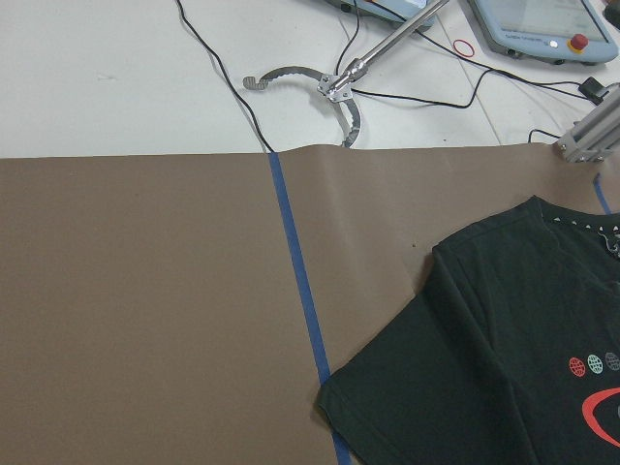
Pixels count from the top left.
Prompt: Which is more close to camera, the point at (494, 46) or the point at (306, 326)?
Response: the point at (306, 326)

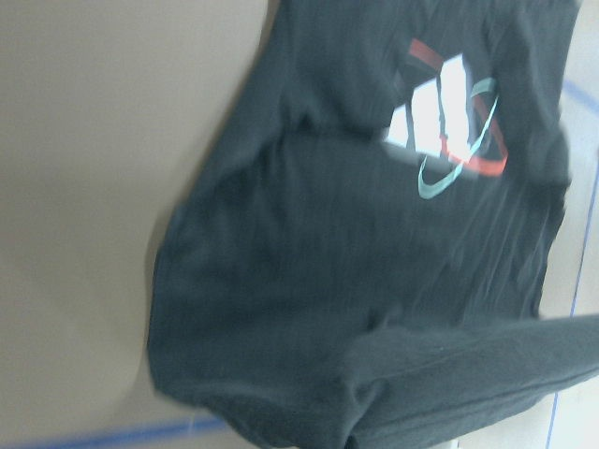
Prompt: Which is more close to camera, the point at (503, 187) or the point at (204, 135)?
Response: the point at (204, 135)

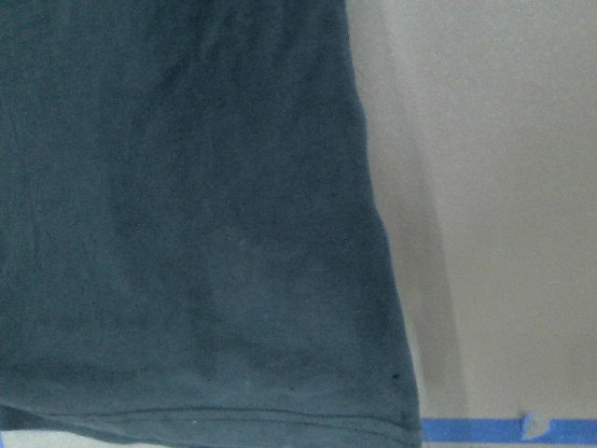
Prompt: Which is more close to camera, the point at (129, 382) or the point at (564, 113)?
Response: the point at (564, 113)

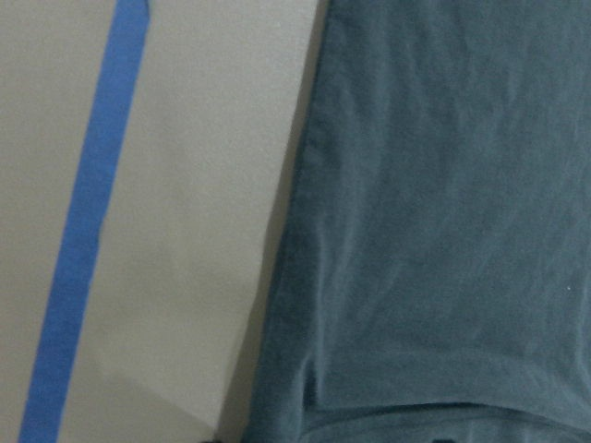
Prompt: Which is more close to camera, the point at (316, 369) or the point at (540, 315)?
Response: the point at (316, 369)

